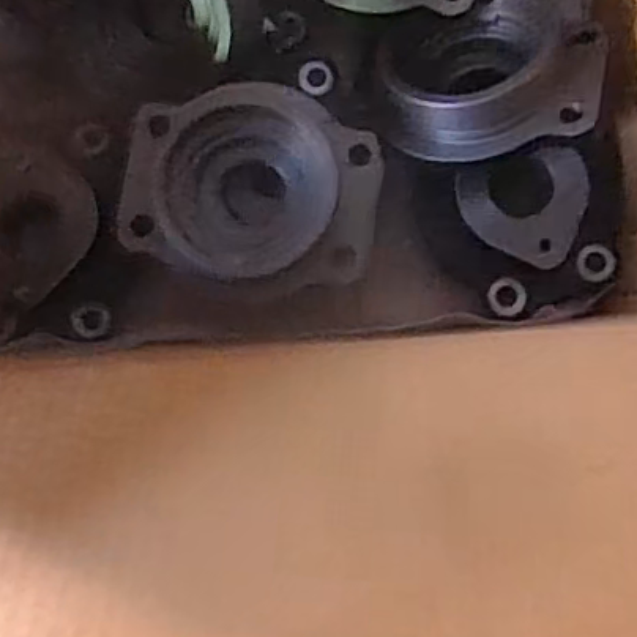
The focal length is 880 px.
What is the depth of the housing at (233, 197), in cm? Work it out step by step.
Opposite edges: (122, 182), (382, 182)
Actual size ≈ 12.6 cm
Size in pixels = 382 − 122 = 260 px
Distance = focal length × actual size ÷ size in pixels = 880 × 12.6 ÷ 260 = 42.6 cm
